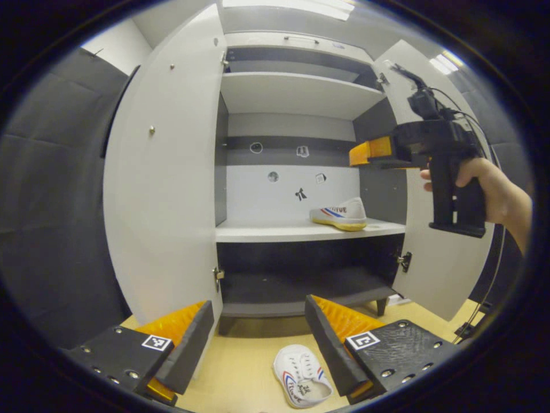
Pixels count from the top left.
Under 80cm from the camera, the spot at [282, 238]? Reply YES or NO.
YES
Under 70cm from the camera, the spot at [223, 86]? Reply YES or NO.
YES
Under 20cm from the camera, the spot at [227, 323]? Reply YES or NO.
NO
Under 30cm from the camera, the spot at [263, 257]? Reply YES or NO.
NO
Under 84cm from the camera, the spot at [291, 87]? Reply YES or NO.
YES
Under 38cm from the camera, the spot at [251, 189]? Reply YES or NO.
NO
